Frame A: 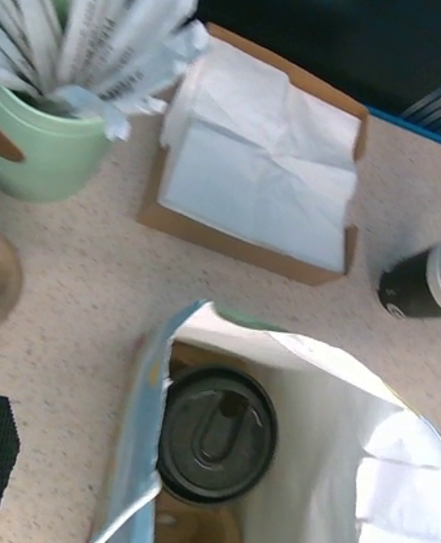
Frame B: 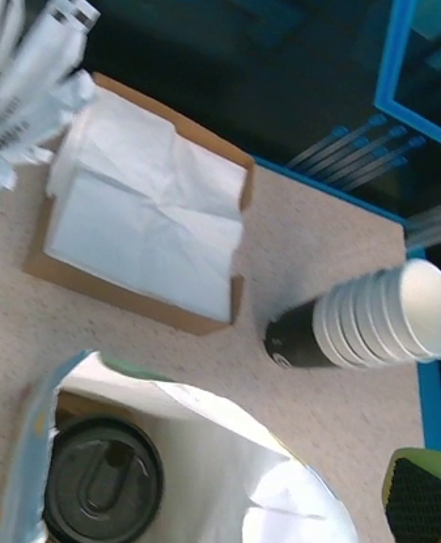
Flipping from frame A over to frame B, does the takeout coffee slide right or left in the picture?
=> Left.
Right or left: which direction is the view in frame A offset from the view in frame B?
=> Left.
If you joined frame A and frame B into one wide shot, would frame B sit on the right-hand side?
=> Yes.
